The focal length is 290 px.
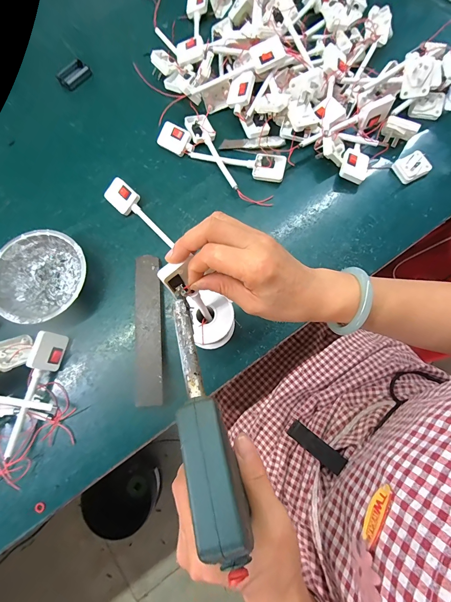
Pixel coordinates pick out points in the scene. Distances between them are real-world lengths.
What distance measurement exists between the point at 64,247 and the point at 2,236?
0.366ft

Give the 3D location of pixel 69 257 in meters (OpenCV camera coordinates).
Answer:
(-0.228, -0.064, 0.428)

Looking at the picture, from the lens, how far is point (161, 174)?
0.470 m

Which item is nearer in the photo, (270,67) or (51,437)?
(51,437)

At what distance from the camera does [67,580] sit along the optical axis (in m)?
0.916

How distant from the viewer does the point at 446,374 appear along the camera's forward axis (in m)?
0.477

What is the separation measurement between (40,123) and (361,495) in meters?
0.672

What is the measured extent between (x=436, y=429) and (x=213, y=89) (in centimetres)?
53.2

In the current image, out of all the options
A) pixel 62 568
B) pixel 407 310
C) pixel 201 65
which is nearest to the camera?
pixel 407 310

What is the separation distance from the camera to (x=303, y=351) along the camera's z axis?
19.63 inches

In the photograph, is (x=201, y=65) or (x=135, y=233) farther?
(x=201, y=65)

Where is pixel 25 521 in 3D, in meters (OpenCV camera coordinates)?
(-0.235, 0.260, 0.345)

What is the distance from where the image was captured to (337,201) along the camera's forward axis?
44.2cm

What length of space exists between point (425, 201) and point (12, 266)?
23.89 inches

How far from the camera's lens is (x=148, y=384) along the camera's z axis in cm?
36.9

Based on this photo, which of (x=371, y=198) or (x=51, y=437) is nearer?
(x=51, y=437)

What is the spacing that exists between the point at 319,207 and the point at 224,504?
1.335 feet

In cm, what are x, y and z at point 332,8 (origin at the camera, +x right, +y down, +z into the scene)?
(17.9, -49.1, 49.1)

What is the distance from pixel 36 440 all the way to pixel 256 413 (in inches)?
12.36

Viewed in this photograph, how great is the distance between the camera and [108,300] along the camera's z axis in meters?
0.415

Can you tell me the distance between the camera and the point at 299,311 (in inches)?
10.01

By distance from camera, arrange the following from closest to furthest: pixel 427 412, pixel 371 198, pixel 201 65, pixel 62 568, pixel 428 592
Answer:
pixel 428 592
pixel 427 412
pixel 371 198
pixel 201 65
pixel 62 568

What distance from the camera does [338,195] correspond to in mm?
448
